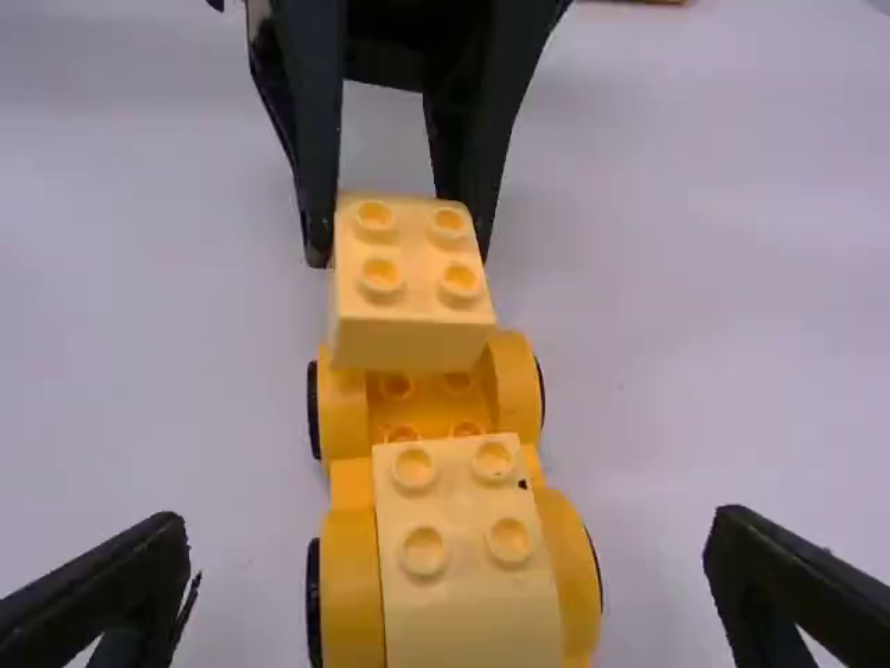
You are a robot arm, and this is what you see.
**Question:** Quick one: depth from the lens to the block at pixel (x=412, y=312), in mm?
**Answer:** approximately 110 mm

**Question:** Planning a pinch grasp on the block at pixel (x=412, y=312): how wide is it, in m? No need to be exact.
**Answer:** approximately 0.03 m

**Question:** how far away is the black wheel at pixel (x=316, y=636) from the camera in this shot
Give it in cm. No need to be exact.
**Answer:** approximately 11 cm

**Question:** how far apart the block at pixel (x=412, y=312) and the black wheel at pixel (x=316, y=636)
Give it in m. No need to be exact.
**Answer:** approximately 0.07 m

